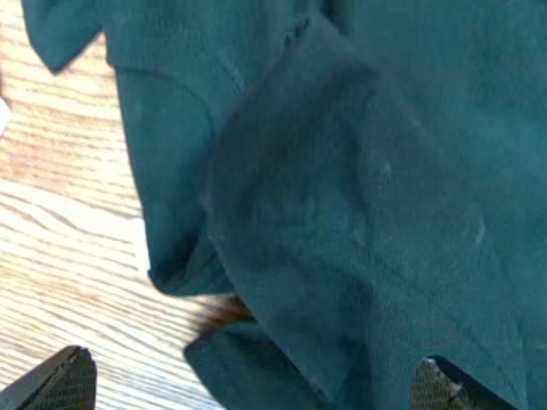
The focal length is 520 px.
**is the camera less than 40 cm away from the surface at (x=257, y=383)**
yes

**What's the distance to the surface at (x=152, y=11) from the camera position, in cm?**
22.6 cm

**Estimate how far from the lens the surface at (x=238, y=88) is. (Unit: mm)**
231 mm

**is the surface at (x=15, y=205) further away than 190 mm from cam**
yes

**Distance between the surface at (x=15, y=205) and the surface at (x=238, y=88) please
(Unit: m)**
0.124 m

